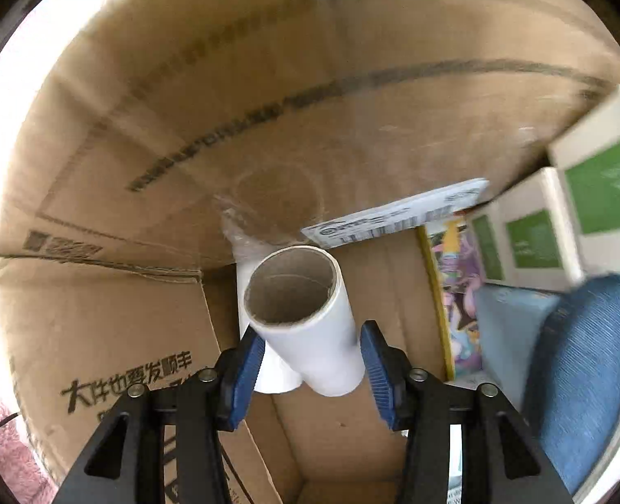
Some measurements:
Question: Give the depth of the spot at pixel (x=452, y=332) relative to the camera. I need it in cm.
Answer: About 15.2 cm from the camera.

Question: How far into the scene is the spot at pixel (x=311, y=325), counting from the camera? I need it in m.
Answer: About 0.083 m from the camera.

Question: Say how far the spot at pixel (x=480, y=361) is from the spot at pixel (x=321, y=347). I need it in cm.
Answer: Best guess: 13.7 cm.

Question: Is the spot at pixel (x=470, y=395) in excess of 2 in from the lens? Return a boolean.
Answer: True

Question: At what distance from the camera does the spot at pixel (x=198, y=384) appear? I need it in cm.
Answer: Roughly 6.6 cm.

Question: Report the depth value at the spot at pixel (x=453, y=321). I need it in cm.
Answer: Roughly 15.2 cm.

